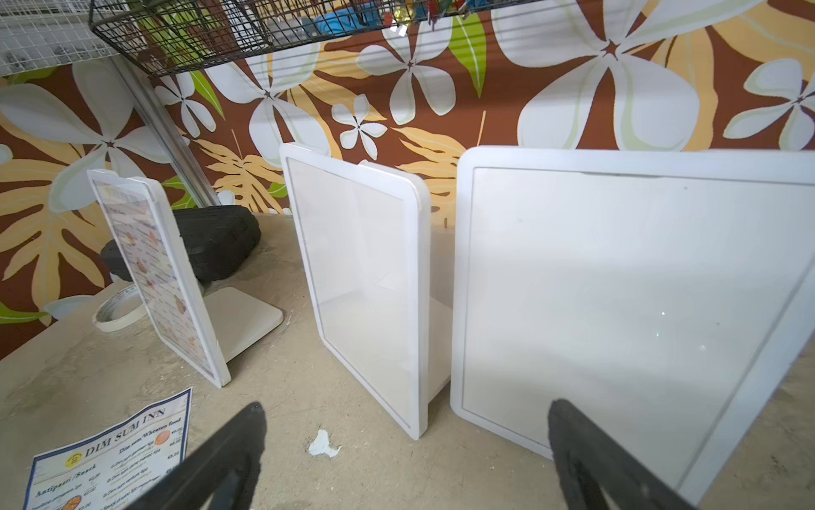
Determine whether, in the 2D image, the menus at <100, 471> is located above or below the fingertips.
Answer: below
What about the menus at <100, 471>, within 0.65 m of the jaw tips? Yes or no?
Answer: yes
